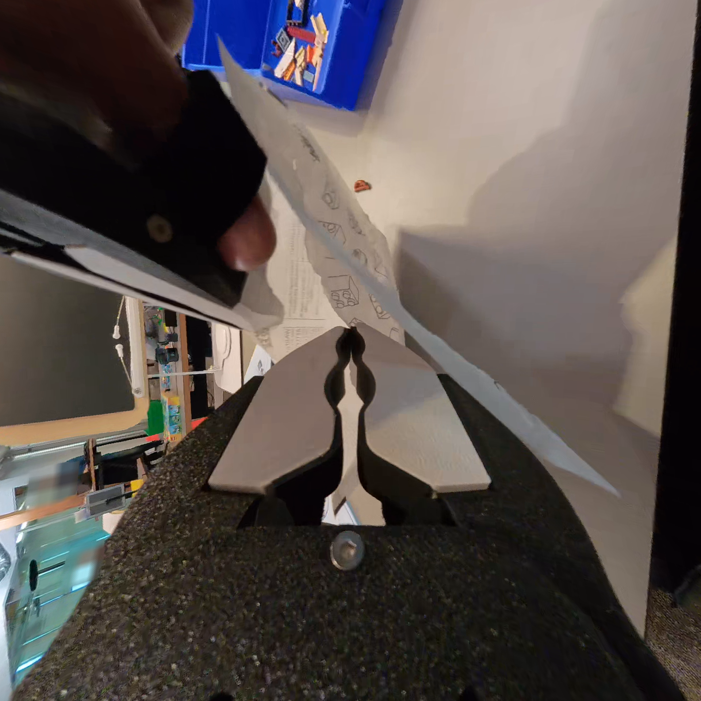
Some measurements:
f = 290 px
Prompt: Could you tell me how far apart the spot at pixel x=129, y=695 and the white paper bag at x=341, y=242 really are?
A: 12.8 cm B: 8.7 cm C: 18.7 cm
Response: A

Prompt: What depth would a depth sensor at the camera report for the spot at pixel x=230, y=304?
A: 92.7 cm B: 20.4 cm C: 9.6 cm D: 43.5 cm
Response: C

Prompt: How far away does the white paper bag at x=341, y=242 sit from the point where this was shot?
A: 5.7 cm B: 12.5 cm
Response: B

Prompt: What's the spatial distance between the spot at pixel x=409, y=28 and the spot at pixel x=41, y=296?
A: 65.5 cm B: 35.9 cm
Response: A

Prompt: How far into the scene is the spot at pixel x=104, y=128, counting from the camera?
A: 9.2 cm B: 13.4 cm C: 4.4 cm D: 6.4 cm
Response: D

